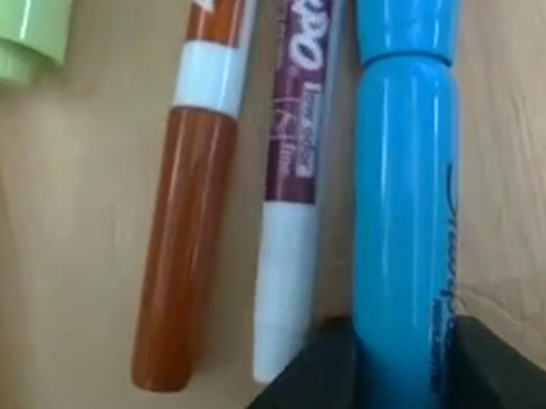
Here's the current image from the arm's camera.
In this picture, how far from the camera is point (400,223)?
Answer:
0.089 metres
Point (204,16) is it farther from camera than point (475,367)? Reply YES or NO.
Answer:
YES
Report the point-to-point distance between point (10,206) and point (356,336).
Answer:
0.067 metres
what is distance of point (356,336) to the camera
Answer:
0.091 metres
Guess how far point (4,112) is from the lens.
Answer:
0.117 metres
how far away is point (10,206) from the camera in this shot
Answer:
0.115 metres
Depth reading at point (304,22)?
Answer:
0.102 metres
